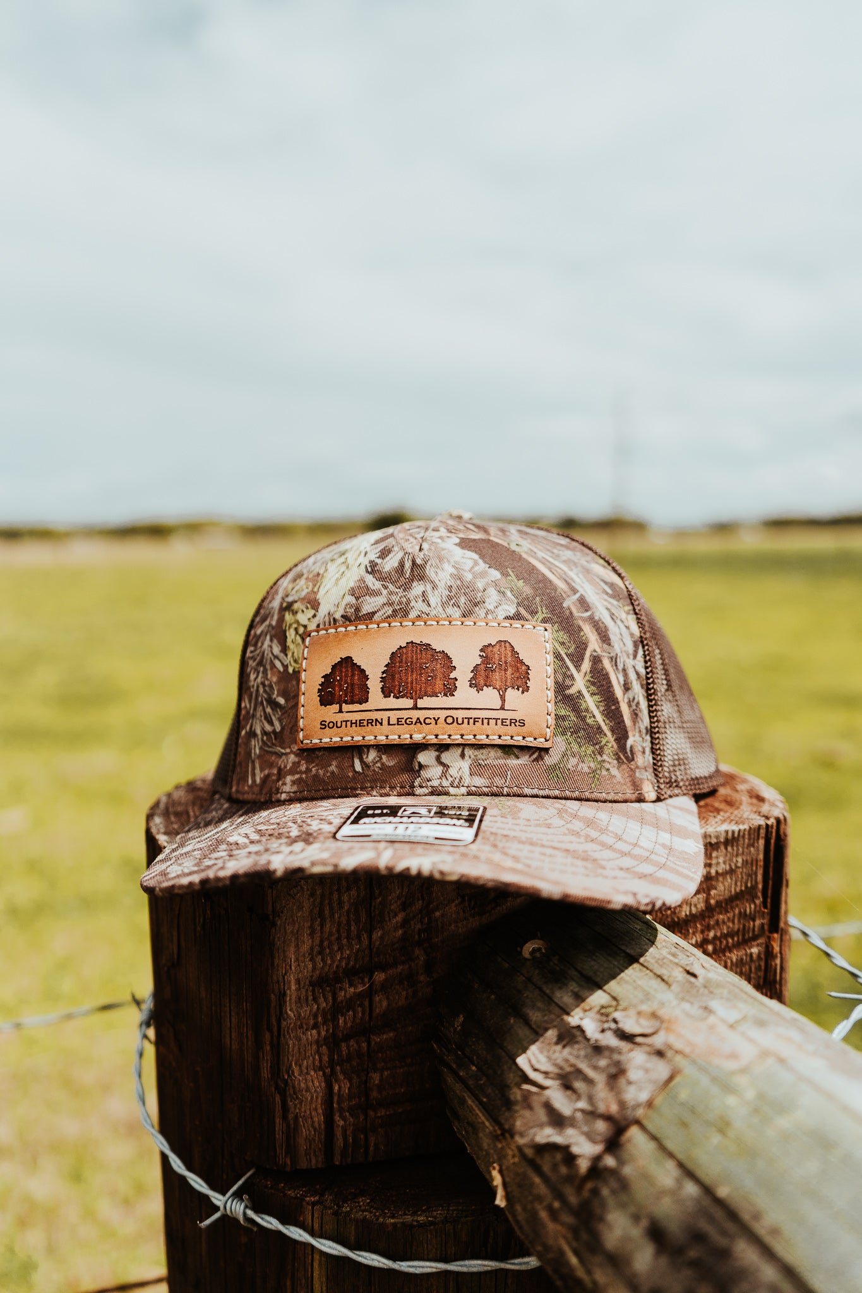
Operator: Which is farther away in this picture, the hat crown near (476,582) or the hat brim near (494,857)? Return JSON.
Robot: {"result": "hat crown"}
Operator: Is the camo trucker hat near (456,725) at less than 20 centimetres from the camera? Return JSON.
Robot: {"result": false}
Operator: Using depth, how far is the hat brim near (494,857) from the hat crown near (476,582)? (Unit: centimetres) Roughly is fine. Return JSON.
Robot: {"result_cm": 14}
Operator: Which is nearer to us in this shot, the point at (346,781) or the point at (622,1110)? Return JSON.
Robot: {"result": "point at (622,1110)"}
Operator: what is distance of the point at (297,739) to the camera
(Unit: centimetres) Roughly is fine. Return JSON.
Robot: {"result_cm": 44}
